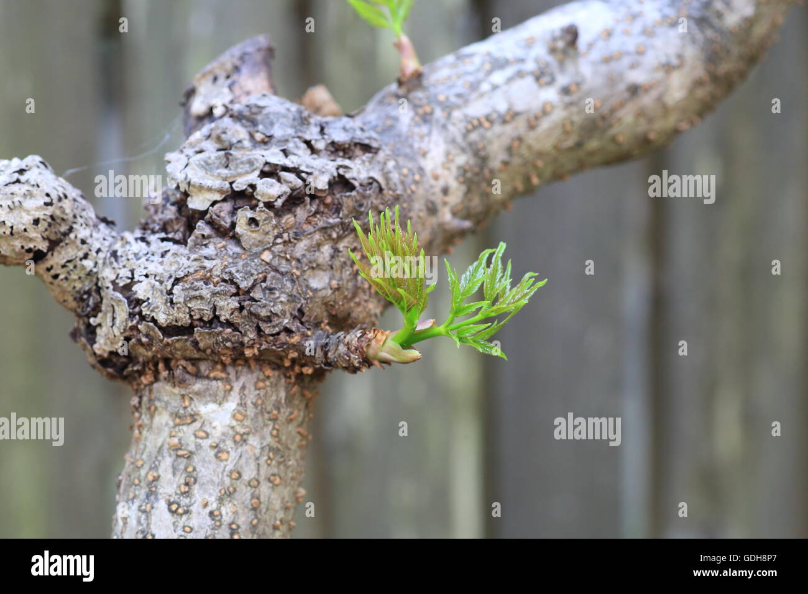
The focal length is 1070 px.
[INFO] straight-line distance the small green sprout at (417, 292) to the tree trunk at (215, 453): 0.093 m
[INFO] the small green sprout at (417, 292) depth value: 0.312 m
[INFO] depth at the tree trunk at (215, 453): 0.352 m
[INFO] distance camera to the surface at (178, 284): 0.346 m
[INFO] measured depth of the surface at (488, 106): 0.419 m
